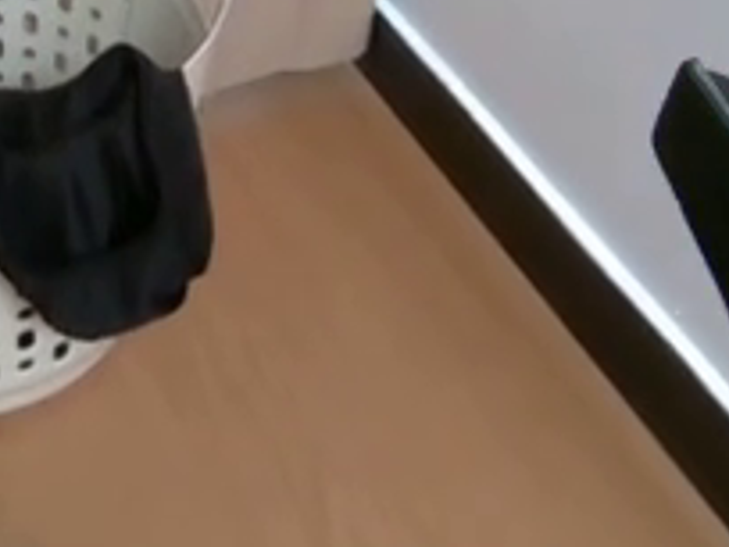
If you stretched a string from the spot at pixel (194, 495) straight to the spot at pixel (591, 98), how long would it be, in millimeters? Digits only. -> 480
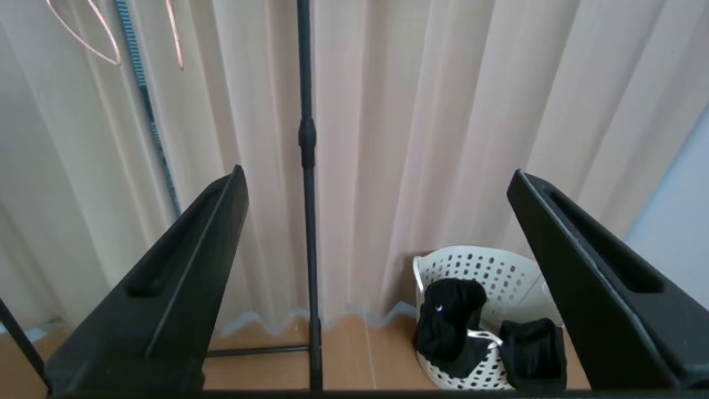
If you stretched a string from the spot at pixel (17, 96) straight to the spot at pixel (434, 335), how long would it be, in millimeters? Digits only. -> 1117
